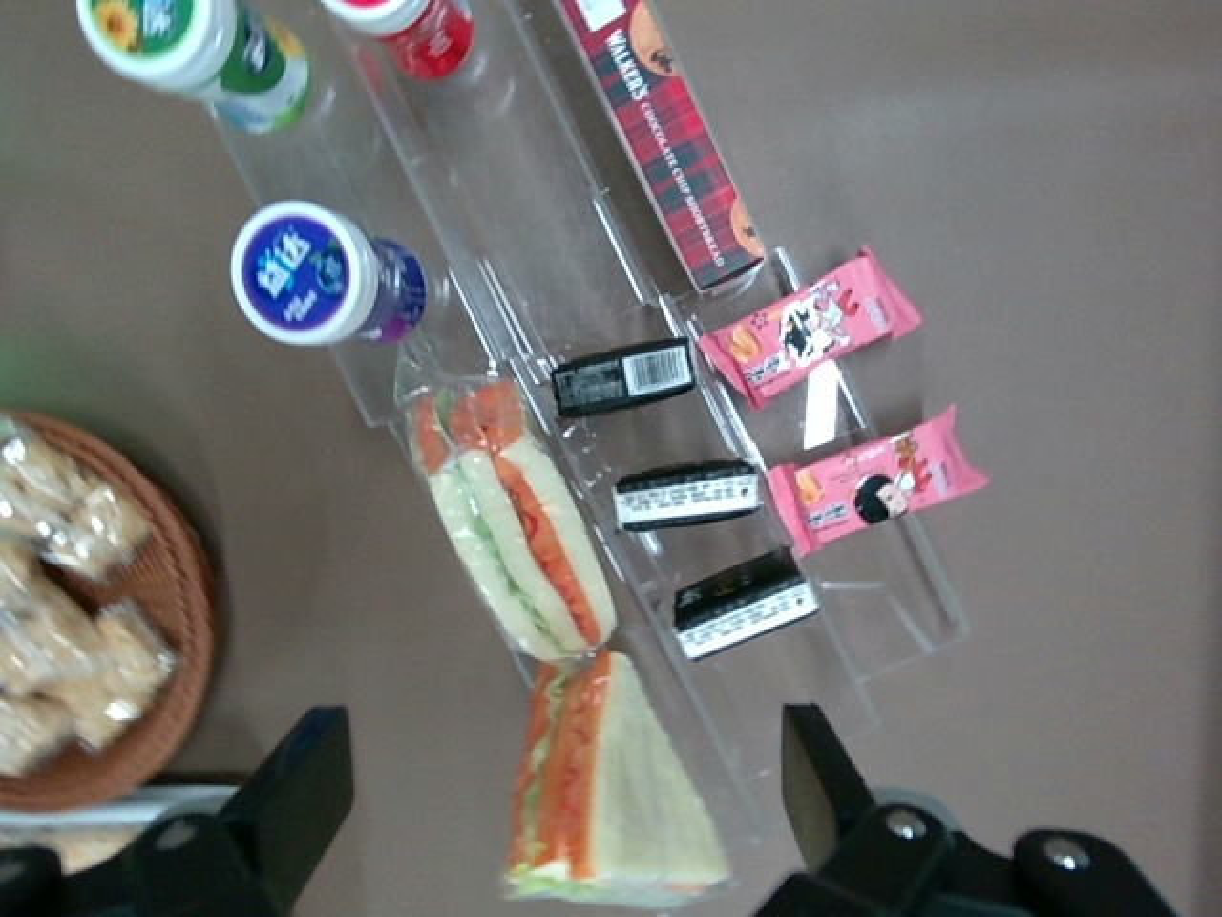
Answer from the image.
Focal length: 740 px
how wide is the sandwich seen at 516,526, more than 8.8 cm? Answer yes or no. No
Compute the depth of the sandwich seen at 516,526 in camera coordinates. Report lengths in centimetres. Approximately 29.7 cm.
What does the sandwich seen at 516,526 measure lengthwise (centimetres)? It's about 14.2 cm long.
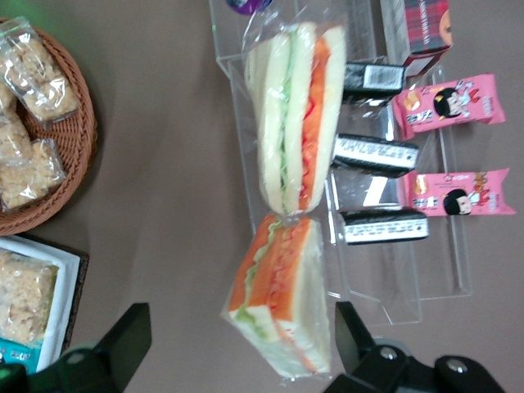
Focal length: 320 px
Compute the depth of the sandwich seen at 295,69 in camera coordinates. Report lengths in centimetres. Approximately 19.0 cm.
